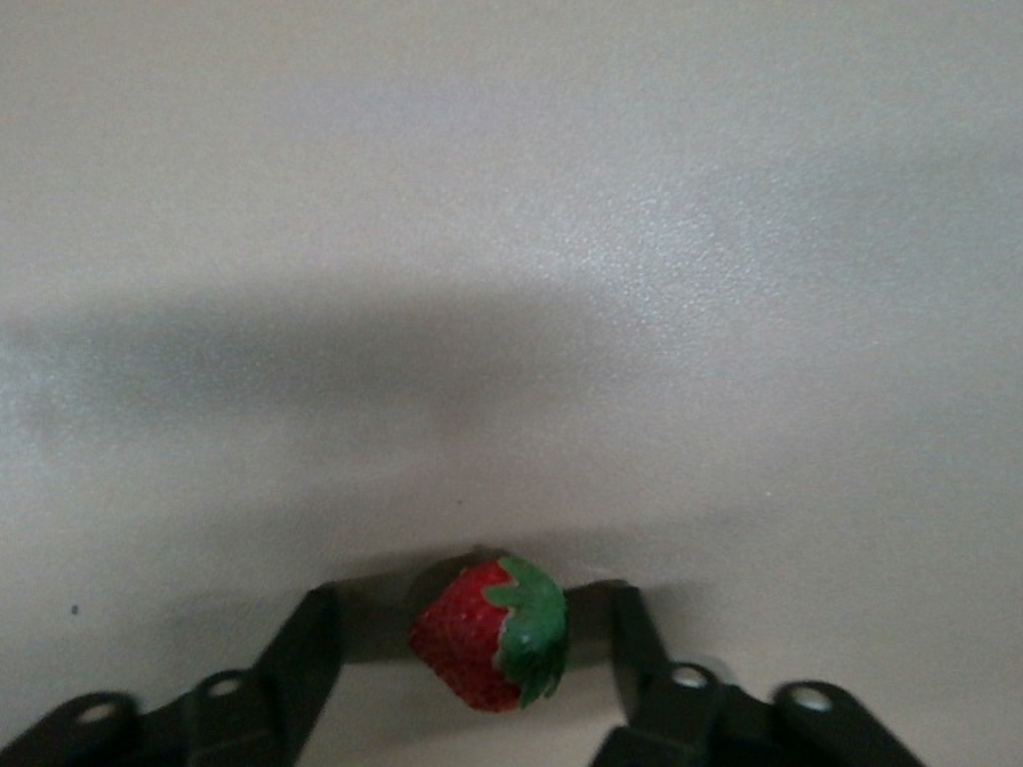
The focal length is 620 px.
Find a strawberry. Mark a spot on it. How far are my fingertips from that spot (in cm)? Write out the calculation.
Where the fingertips would meet: at (474, 611), depth ≈ 16.4 cm
Strawberry: at (491, 635), depth ≈ 13.2 cm
Ahead = object depth − fingertip depth = 13.2 − 16.4 = -3.2 cm
Right of the fingertips ≈ 0.6 cm
Down from the fingertips ≈ -0.6 cm
Distance = √(ahead² + right² + down²) = √((-3.2)² + 0.6² + (-0.6)²) = 3.3 cm
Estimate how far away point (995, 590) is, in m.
0.152
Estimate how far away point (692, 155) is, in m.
0.140
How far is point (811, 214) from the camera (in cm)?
14.2
